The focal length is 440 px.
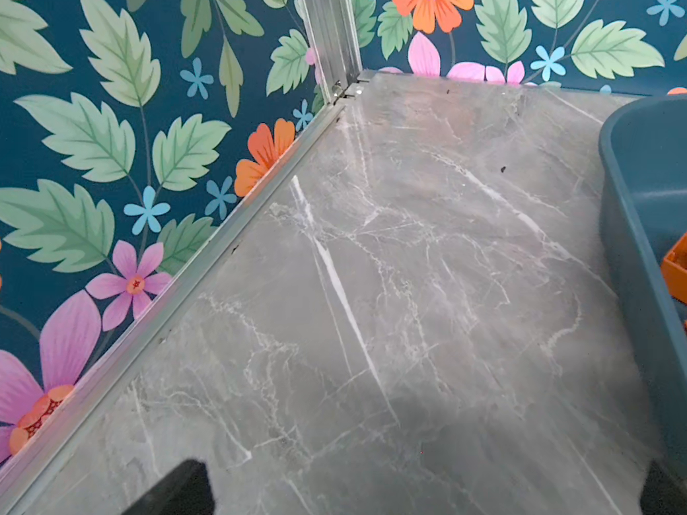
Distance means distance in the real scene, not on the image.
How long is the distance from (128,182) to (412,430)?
0.805ft

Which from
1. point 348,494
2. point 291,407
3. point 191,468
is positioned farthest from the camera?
point 291,407

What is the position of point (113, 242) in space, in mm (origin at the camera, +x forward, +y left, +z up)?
(331, 146, 11)

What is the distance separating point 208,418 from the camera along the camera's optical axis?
246 millimetres

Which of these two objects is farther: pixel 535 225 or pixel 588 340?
pixel 535 225

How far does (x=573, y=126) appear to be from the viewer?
327 millimetres

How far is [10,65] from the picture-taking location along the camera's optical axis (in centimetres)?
26.7

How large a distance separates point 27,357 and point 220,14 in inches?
9.98

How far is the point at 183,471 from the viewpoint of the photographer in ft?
0.324

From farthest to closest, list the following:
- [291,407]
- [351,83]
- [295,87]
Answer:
[351,83] → [295,87] → [291,407]

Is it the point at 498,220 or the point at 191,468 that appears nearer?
the point at 191,468

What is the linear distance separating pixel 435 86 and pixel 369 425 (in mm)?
314

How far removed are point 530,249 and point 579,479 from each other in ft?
0.404

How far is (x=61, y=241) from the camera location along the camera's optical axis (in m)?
0.306

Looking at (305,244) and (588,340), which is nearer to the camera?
(588,340)

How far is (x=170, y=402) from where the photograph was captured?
0.261m

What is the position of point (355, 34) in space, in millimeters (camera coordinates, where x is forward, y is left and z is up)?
(466, -14, 222)

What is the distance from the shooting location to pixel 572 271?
0.239m

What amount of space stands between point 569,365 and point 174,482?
0.181m

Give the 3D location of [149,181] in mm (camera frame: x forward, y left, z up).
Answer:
(343, 130, 51)

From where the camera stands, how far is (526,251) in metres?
0.256

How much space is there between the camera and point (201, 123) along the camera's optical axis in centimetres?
36.8

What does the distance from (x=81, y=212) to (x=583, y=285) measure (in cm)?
30.6
